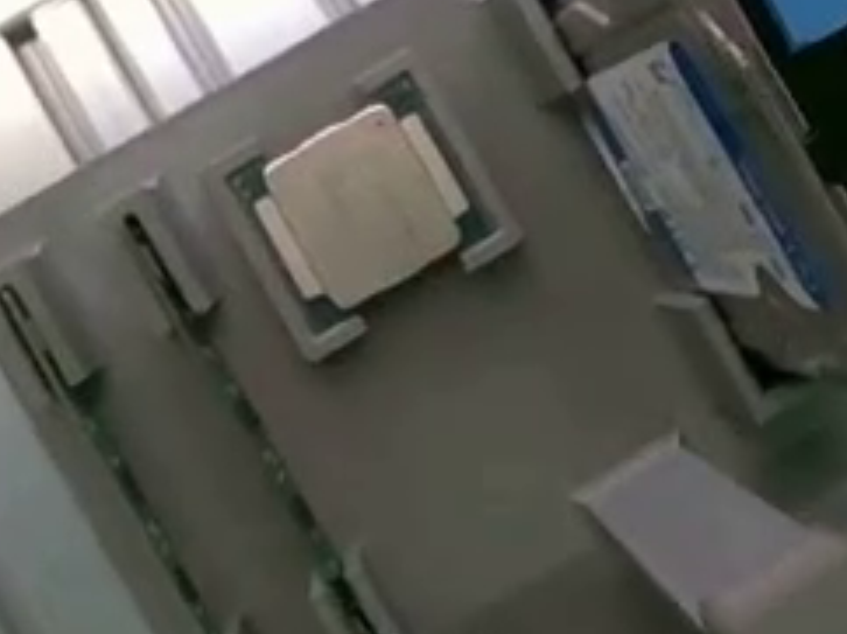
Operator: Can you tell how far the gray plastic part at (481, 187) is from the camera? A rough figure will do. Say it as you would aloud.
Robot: Thirty-six centimetres
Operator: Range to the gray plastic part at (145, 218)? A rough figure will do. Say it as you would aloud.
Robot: Thirty-five centimetres
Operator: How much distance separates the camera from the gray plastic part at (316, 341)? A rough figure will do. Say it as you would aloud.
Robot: Thirty-six centimetres
